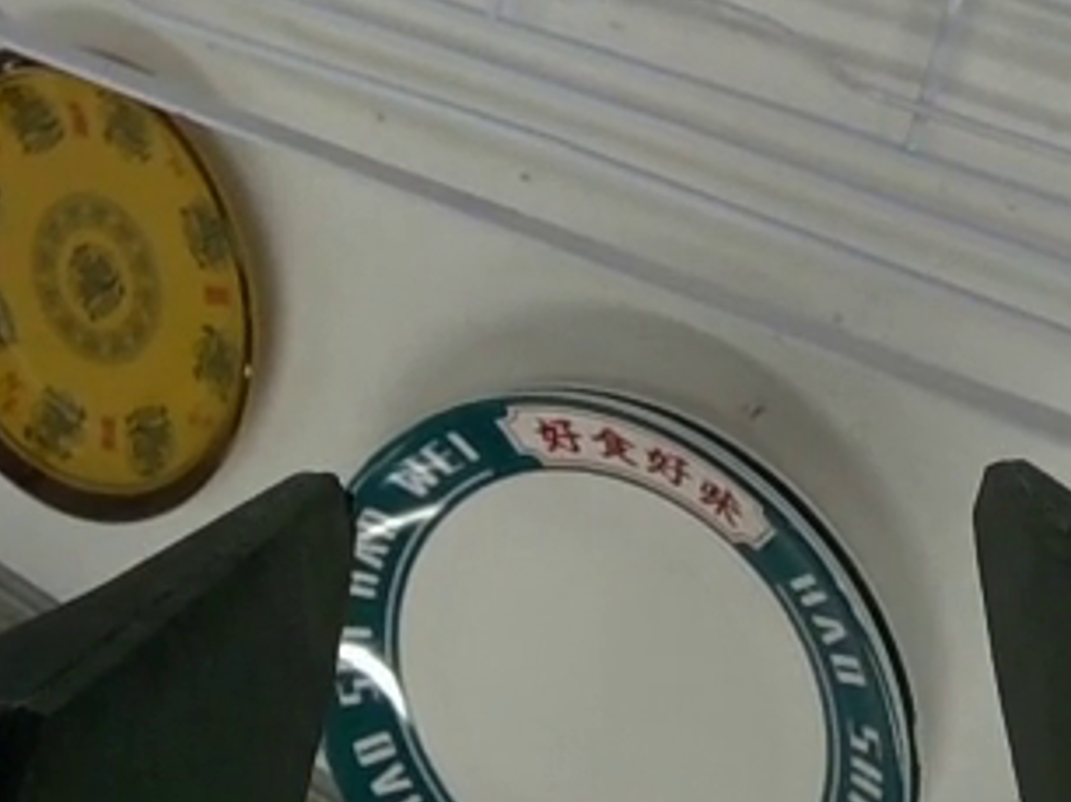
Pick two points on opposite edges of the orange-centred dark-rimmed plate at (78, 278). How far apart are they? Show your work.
Actual size ≈ 14.2 cm
Opposite edges: (77, 78), (77, 513)
Apparent size = 513 - 78 = 435 px
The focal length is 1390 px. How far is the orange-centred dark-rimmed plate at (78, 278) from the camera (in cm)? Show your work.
Depth = focal length · actual size / apparent size = 1390 · 14.2 / 435 = 45.4 cm
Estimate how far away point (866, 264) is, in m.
0.34
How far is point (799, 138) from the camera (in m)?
0.34
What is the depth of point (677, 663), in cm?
36.8
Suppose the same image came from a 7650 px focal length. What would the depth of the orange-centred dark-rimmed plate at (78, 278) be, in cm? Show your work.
Depth = focal length · actual size / apparent size = 7650 · 14.2 / 435 = 249.7 cm
